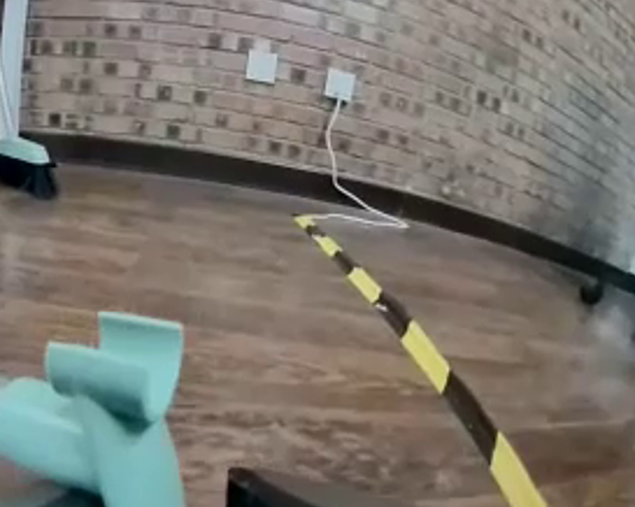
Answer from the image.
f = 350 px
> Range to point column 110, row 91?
88.7 centimeters
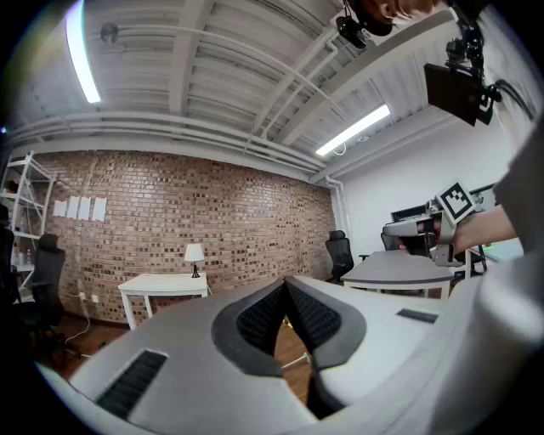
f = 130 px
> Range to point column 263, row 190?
209.8 centimeters
